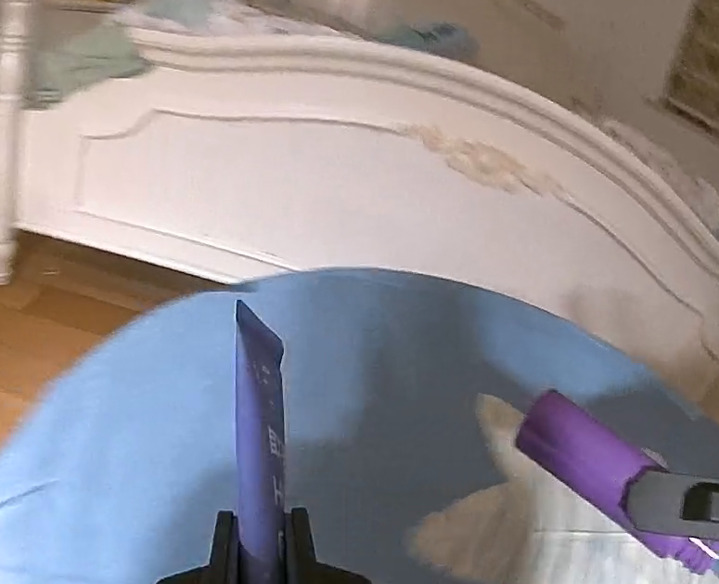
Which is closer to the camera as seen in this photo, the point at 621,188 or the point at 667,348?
the point at 621,188

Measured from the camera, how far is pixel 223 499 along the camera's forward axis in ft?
0.65

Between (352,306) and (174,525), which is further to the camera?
(352,306)

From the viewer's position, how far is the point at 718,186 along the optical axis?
99.19 inches

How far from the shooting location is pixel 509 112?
980 millimetres

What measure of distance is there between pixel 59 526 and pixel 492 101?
0.97 metres

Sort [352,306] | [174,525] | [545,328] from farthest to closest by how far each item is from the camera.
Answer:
[545,328]
[352,306]
[174,525]

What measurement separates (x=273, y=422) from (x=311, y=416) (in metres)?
0.14

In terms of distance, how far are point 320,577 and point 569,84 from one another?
126.08 inches

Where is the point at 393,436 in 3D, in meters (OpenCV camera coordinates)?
(0.017, 0.069, 0.271)

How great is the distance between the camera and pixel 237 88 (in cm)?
98.8

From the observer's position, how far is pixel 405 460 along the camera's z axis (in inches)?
10.23

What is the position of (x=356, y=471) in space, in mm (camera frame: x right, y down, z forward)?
(0, 78, 242)

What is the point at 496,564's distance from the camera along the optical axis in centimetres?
22.3

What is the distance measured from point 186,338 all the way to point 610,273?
1053mm

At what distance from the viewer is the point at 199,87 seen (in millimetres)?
986

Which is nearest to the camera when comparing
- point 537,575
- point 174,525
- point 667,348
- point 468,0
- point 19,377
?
point 174,525

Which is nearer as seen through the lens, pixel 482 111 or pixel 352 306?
pixel 352 306

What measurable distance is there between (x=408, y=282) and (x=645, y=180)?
31.65 inches

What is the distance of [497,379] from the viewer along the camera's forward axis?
355 millimetres

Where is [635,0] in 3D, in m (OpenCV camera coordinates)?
(1.543, -1.616, 2.555)

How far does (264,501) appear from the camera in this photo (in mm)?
106

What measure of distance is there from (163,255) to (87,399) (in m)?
0.99
